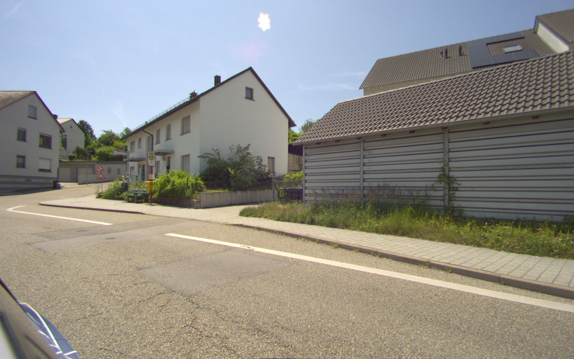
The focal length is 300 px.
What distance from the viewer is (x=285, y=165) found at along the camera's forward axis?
25.4m

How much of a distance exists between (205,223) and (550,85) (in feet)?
34.0

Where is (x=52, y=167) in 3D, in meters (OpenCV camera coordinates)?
(-27.85, -1.28, 36.08)

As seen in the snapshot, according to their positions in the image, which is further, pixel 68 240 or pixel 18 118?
pixel 18 118

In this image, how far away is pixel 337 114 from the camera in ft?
39.1

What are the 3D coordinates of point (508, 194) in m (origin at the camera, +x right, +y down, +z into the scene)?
(5.25, 0.37, 6.94)

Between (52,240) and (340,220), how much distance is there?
7.62 metres

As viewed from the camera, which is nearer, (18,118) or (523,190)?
(523,190)

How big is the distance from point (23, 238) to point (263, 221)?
6.66 m

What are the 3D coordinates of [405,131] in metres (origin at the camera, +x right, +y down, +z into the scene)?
(3.57, -1.31, 8.64)

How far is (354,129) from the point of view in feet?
31.9

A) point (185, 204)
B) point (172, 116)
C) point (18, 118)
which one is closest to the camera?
point (185, 204)

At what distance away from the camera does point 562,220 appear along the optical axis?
6.21 meters

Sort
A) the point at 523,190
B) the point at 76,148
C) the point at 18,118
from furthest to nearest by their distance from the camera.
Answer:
the point at 76,148 > the point at 18,118 > the point at 523,190

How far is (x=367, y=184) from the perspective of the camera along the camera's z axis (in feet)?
31.0

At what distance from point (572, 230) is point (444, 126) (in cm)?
338

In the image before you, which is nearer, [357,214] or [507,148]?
[507,148]

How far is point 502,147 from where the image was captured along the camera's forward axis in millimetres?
7026

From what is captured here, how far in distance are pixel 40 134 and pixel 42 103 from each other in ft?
11.5

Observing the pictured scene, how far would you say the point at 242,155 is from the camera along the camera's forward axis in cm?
2209

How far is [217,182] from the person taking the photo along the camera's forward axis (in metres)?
17.8

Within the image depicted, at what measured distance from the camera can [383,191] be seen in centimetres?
889

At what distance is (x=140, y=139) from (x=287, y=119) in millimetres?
15466
